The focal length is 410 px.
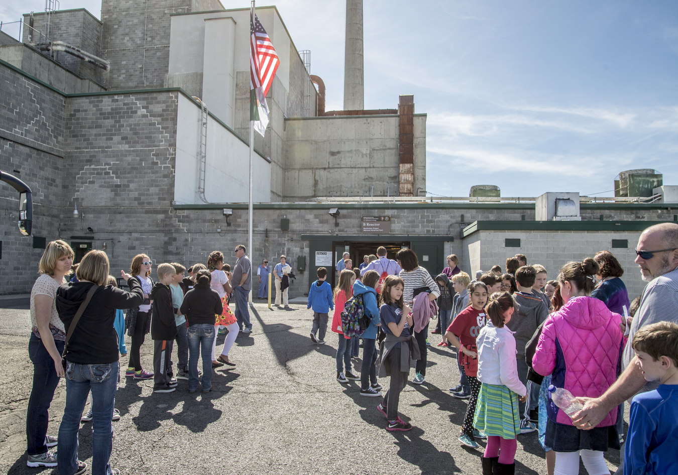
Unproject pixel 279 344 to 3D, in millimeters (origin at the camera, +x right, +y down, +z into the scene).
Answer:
(-1225, 2197, 8477)

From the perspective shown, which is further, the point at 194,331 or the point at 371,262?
the point at 371,262

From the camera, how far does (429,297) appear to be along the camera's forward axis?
19.6ft

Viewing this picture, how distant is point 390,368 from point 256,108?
14.2 m

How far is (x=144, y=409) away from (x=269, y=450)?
1.94 metres

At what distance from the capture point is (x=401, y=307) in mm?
4652

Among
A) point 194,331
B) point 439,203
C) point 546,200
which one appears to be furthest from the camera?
point 439,203

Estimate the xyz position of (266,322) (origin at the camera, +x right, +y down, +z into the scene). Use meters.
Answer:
(-1.95, 2.27, 11.05)

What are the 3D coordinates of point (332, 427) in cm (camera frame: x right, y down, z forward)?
(-7, 207, 449)

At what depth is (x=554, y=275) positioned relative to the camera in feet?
43.5

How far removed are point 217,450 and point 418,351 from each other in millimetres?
2323

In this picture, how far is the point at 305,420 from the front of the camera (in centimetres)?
470

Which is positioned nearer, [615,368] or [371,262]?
[615,368]

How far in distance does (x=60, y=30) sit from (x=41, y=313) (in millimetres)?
34314

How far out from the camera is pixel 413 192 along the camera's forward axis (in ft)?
97.1

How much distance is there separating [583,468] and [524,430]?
721 millimetres

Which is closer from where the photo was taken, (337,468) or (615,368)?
(615,368)

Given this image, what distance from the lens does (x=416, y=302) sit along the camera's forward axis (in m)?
5.77

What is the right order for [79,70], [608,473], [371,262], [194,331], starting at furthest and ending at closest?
1. [79,70]
2. [371,262]
3. [194,331]
4. [608,473]

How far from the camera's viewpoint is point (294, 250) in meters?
18.0

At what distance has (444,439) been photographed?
423 cm

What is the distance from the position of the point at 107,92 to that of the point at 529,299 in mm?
20301

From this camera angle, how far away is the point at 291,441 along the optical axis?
414 cm
